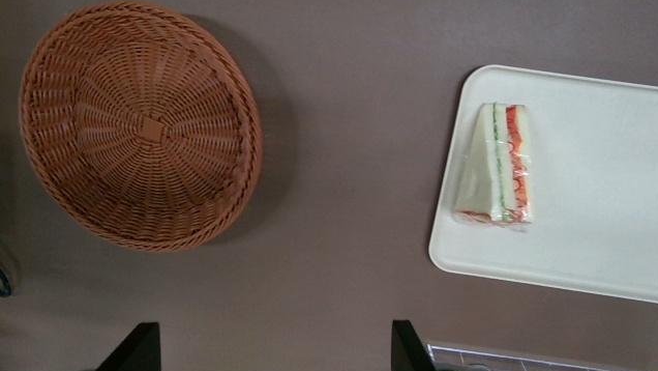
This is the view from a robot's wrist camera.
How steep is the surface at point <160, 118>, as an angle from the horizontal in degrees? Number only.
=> 3
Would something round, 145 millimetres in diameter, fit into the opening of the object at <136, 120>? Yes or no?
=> Yes
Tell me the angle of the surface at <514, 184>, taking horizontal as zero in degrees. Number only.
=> 40
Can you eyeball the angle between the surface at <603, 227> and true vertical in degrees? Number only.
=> 90
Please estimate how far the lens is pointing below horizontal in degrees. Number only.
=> 71
